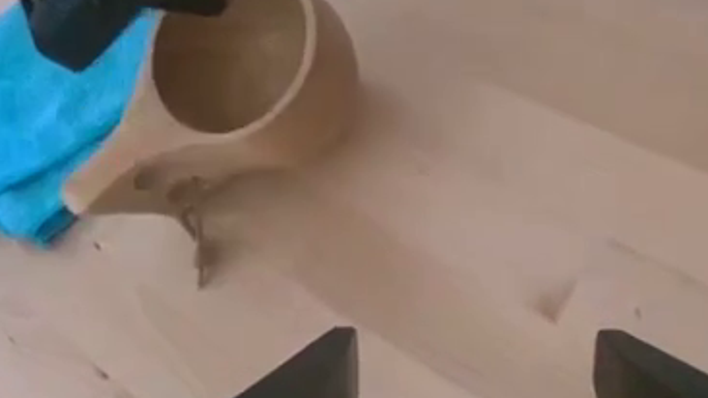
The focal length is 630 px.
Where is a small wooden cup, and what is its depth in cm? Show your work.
Pixel: (242, 107)
Endpoints: (115, 211), (325, 2)
Span in pixels = sqrt((325 - 115)^2 + (211 - 2)^2) = 296 px
Actual span ≈ 14.0 cm
Depth = focal length * actual span / span in pixels = 630 * 14.0 / 296 = 29.8 cm
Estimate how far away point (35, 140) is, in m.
0.39
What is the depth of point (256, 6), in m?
0.31
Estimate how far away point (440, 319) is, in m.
0.30
